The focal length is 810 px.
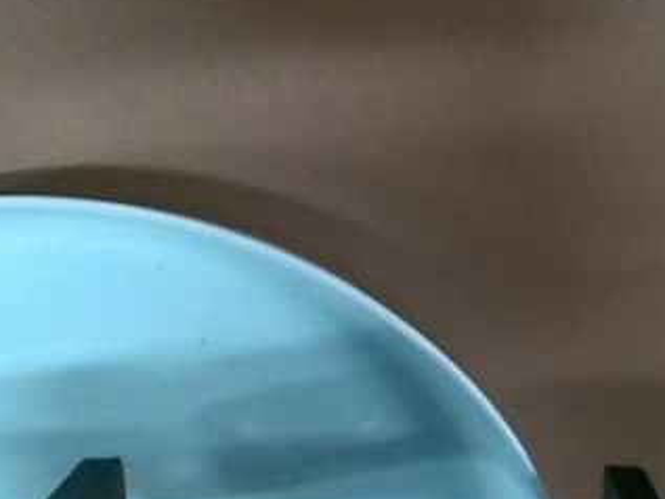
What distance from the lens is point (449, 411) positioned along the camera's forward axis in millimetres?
156

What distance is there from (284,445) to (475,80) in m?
0.081

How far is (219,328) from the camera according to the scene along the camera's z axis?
155 millimetres

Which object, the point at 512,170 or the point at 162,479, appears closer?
the point at 512,170

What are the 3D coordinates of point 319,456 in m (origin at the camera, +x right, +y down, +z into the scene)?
(-0.002, 0.041, 0.165)

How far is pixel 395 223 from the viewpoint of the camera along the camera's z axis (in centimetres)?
14.9

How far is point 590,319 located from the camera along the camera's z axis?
6.03 inches

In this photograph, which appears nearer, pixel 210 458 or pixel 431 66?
pixel 431 66

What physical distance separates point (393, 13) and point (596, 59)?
0.118 feet

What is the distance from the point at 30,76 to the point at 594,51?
0.317 feet

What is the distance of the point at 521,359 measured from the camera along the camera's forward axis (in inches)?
6.19

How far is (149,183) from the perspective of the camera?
0.490 feet

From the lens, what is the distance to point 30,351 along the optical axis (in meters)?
0.161

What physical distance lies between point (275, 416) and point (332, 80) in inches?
2.61

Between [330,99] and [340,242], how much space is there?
0.027 metres

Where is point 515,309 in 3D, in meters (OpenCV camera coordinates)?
(0.035, 0.011, 0.153)

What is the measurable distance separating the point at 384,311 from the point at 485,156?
0.033m

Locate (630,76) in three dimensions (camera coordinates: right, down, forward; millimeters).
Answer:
(52, -30, 135)

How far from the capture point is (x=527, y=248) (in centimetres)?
14.9

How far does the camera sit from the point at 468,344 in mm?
157
